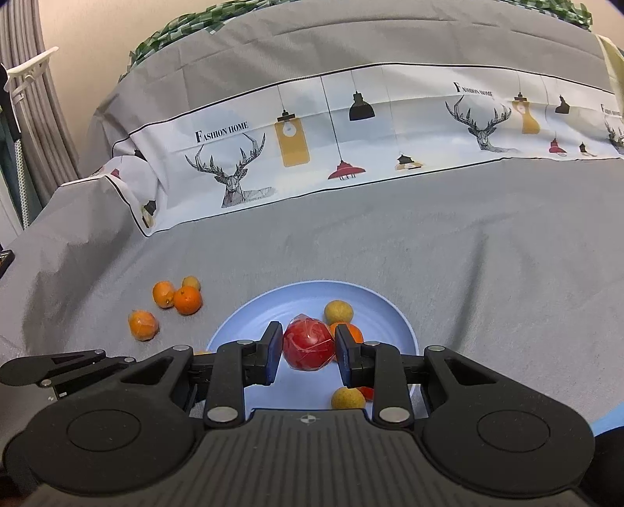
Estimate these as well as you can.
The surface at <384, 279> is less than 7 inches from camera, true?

No.

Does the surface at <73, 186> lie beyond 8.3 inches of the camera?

Yes.

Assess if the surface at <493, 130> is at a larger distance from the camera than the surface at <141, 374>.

Yes.

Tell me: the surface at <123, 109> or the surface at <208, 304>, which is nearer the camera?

The surface at <208, 304>.

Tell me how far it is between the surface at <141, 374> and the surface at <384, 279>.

Approximately 12.0 inches.

